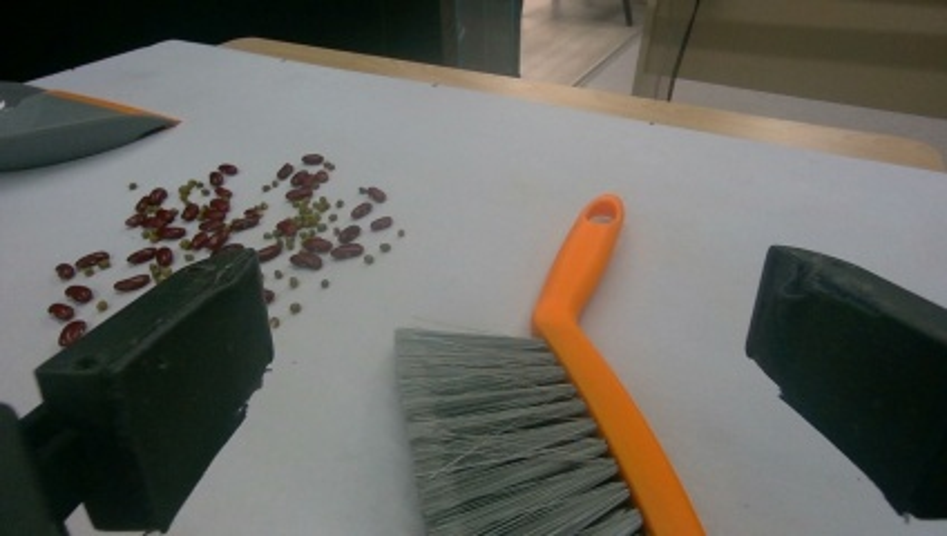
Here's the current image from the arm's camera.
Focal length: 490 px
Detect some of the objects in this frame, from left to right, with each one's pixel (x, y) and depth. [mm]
red bean: [72, 331], 224 mm
red bean: [79, 293], 243 mm
red bean: [135, 282], 250 mm
red bean: [271, 251], 265 mm
red bean: [307, 260], 259 mm
red bean: [316, 244], 268 mm
red bean: [347, 251], 263 mm
orange handled brush: [508, 434], 167 mm

